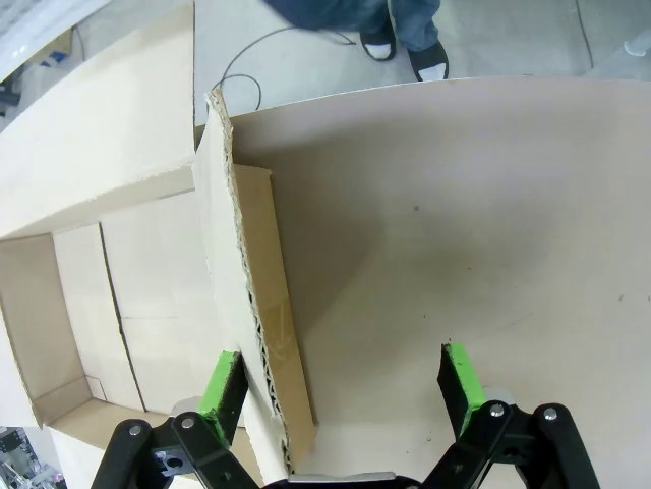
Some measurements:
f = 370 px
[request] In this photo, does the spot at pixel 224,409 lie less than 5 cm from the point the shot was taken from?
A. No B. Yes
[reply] A
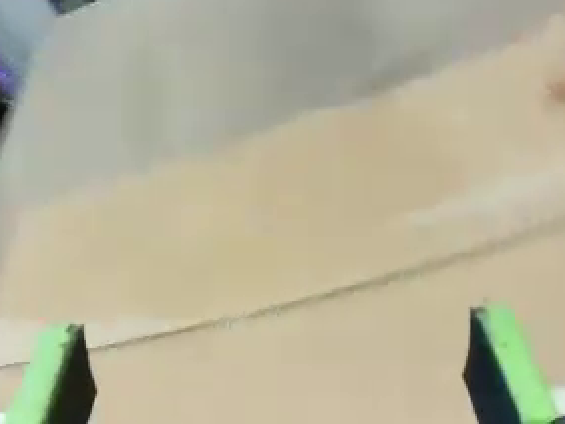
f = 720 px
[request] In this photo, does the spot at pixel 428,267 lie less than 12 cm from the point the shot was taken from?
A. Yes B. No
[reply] B
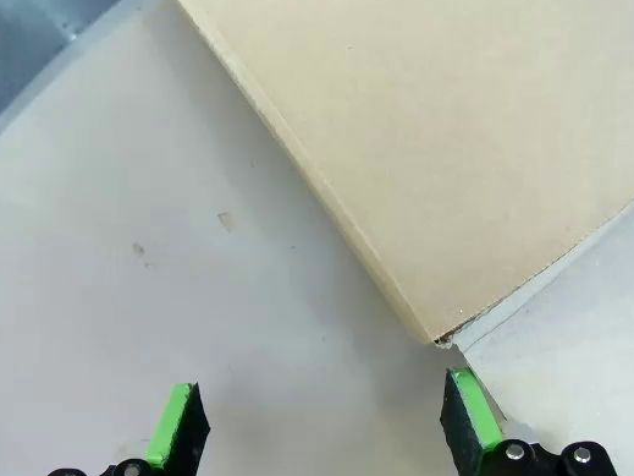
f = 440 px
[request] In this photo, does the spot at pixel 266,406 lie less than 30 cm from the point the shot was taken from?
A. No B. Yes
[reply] B
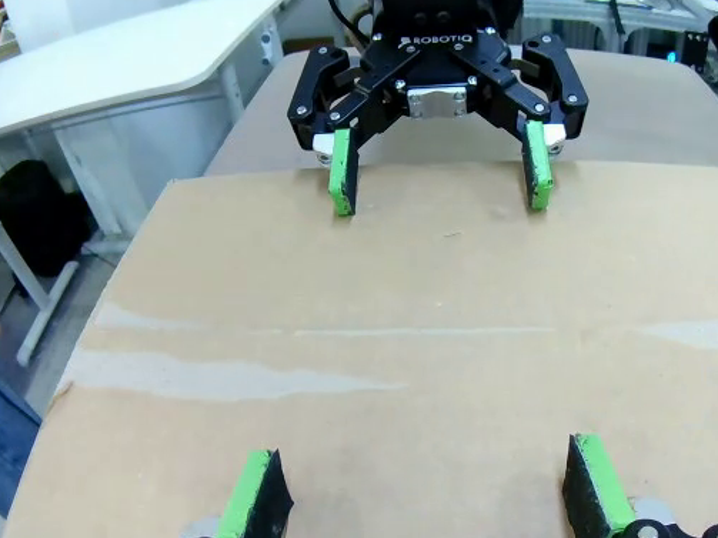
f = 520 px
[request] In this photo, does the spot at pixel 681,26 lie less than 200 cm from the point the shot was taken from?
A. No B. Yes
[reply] B
